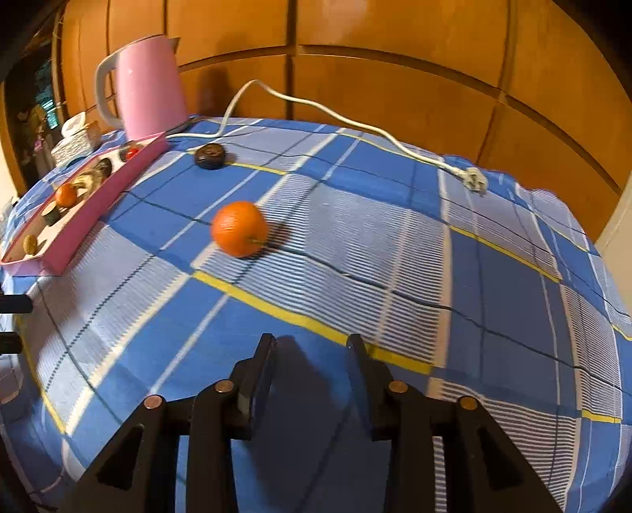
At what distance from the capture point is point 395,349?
128mm

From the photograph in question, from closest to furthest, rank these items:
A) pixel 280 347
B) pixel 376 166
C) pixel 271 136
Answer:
1. pixel 280 347
2. pixel 376 166
3. pixel 271 136

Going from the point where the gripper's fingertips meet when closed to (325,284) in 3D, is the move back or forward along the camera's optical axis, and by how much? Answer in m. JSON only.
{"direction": "forward", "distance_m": 0.027}

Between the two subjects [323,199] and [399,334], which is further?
[323,199]

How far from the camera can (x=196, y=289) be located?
5.76 inches

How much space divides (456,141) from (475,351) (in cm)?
38.1

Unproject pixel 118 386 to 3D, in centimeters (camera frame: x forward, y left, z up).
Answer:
(9.4, 10.9, -6.2)

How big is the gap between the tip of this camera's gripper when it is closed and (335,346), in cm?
1.2

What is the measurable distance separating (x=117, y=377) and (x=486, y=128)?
0.549m

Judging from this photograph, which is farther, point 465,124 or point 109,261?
point 465,124

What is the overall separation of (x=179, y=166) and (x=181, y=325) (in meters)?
0.237

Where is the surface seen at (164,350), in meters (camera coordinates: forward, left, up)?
(0.115, 0.083, -0.042)

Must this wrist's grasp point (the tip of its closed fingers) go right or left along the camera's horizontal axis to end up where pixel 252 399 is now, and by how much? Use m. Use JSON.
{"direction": "left", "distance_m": 0.021}

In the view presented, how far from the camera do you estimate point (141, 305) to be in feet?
0.435

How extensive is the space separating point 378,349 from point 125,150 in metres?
0.452

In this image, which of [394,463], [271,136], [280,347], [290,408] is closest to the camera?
[394,463]

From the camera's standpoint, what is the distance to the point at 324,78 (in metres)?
0.338

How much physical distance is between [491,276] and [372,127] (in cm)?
29.9

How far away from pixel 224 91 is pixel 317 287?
0.536 m

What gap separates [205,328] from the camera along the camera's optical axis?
0.128 metres

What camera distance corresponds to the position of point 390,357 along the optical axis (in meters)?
0.124

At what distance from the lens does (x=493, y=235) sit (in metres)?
0.206

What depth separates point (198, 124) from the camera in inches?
15.18

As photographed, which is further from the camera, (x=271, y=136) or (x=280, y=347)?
(x=271, y=136)

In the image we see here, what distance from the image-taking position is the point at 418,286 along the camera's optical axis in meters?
0.159

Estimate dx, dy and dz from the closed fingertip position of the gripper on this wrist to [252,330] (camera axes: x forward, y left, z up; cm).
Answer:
(0.1, 3.4, 0.6)

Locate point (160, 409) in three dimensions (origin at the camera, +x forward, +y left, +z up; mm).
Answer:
(59, 49, -43)
